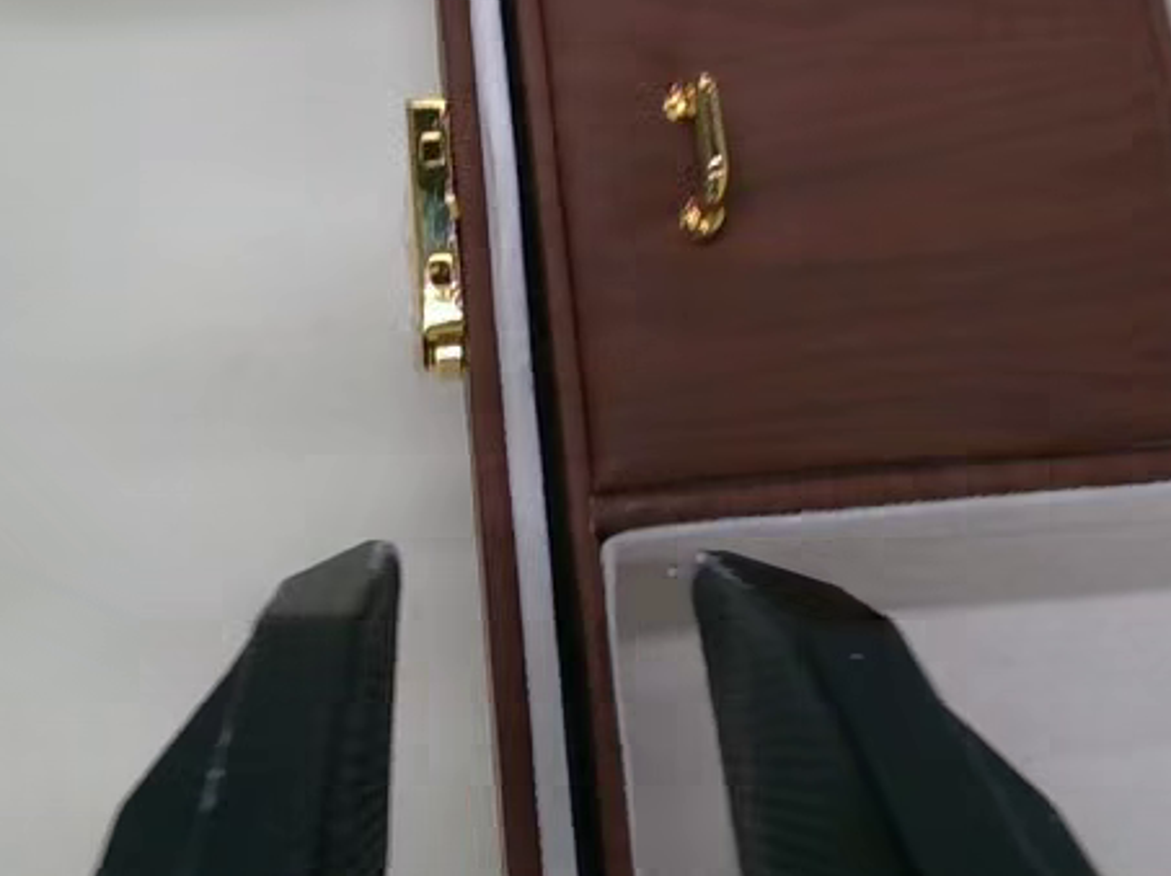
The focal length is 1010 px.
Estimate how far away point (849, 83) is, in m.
0.122
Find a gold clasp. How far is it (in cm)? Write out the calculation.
Position in the image: (427, 114)
Edges: (426, 102), (444, 375)
Size in pixels = √((444 − 426)² + (375 − 102)²) = 274 px
Real size ≈ 3.7 cm
Distance from the camera = focal length × real size / size in pixels = 1010 × 3.7 / 274 = 13.6 cm
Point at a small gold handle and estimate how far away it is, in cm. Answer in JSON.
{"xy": [691, 102], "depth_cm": 12.2}
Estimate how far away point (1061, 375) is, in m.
0.114
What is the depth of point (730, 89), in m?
0.123
